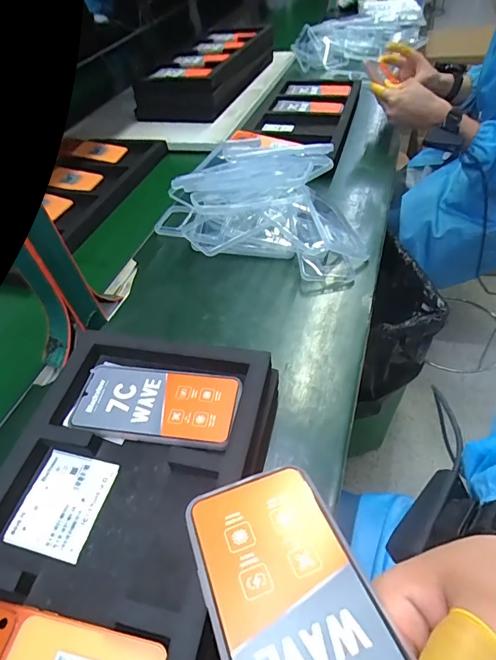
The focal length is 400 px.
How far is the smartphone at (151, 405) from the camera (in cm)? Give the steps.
Opposite edges: (78, 398), (234, 416)
True size parallel to the image plane ~ 15.9 cm
Size in pixels = sqrt((234 - 78)**2 + (416 - 398)**2) = 157 px
Depth = focal length * true size / size in pixels = 400 * 15.9 / 157 = 40.5 cm
